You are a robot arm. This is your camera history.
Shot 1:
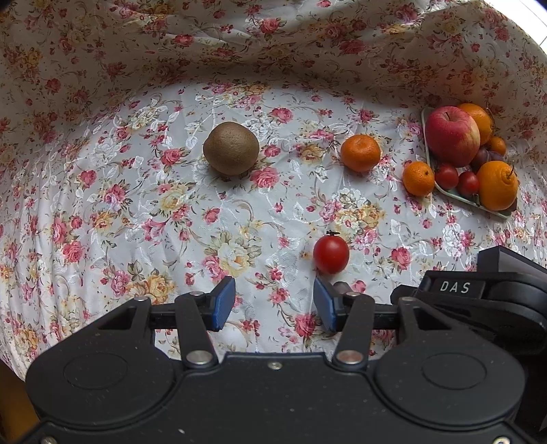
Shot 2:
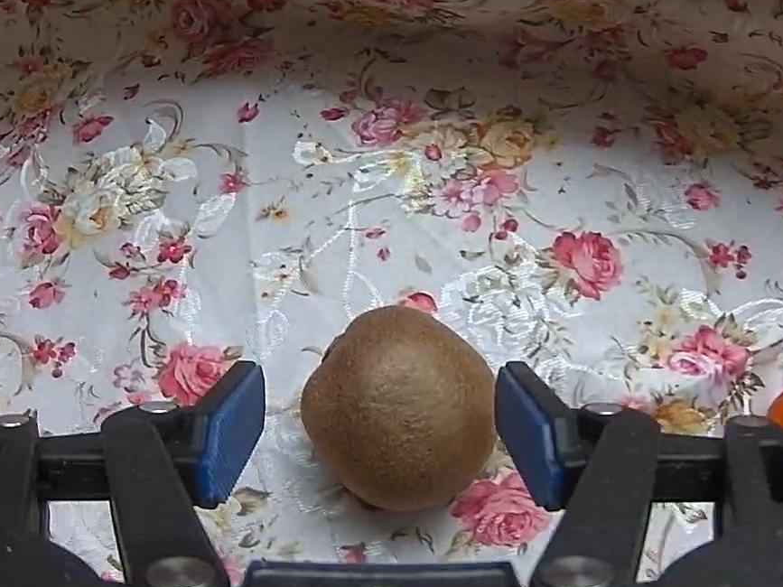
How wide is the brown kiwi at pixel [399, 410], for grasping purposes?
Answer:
Something like 53 mm.
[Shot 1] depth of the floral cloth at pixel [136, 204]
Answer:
239 mm, roughly.
